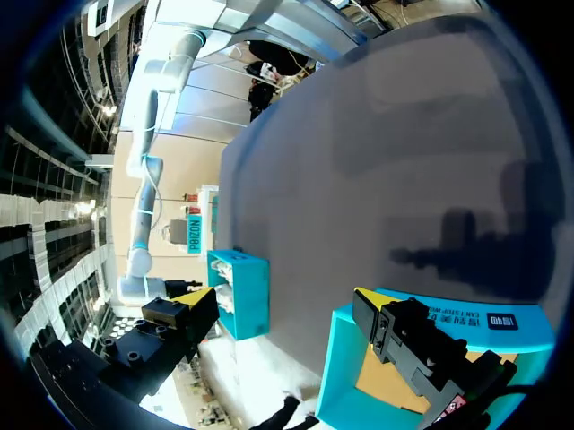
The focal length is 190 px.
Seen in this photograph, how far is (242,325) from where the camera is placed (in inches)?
22.94

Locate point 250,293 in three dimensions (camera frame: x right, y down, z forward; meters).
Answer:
(-0.120, 0.254, 0.611)

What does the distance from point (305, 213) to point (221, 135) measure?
224.2cm

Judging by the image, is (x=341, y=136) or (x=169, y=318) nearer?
(x=169, y=318)

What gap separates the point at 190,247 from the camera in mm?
1787

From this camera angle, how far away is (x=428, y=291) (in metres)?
0.246

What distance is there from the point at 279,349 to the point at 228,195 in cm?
197.8

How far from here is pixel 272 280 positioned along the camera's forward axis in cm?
64.2

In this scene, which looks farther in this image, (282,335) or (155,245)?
(155,245)

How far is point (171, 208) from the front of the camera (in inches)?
82.19

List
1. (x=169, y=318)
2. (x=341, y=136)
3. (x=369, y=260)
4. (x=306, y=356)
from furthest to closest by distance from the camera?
(x=306, y=356) > (x=341, y=136) > (x=369, y=260) > (x=169, y=318)

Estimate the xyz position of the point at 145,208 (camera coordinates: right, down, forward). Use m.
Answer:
(-0.568, -0.046, 0.619)

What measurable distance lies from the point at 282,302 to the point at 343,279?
0.265 metres

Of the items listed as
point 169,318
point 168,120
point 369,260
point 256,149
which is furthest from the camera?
point 168,120

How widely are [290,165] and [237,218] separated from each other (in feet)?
1.467

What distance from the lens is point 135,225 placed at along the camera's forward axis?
22.77 inches

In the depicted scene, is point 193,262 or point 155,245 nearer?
point 155,245

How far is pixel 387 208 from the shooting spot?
329mm

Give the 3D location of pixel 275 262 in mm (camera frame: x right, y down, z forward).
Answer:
(-33, 143, 628)

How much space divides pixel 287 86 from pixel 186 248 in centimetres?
224.8

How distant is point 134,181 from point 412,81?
256.4cm

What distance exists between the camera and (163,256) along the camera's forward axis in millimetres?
2163

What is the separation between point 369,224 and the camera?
0.363 meters
